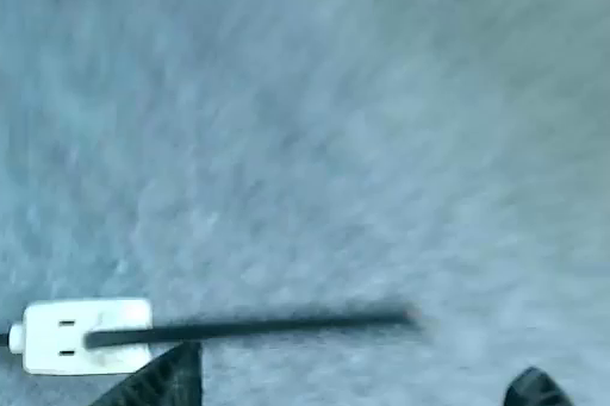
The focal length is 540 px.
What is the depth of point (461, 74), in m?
0.239
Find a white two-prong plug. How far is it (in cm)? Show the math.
Location: (53, 330)
Edges: (80, 300), (80, 374)
Size in the image = 374 - 300 = 74 px
Real size ≈ 3.0 cm
Distance = focal length · real size / size in the image = 540 · 3.0 / 74 = 21.9 cm
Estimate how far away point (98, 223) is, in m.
0.231
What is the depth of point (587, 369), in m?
0.259
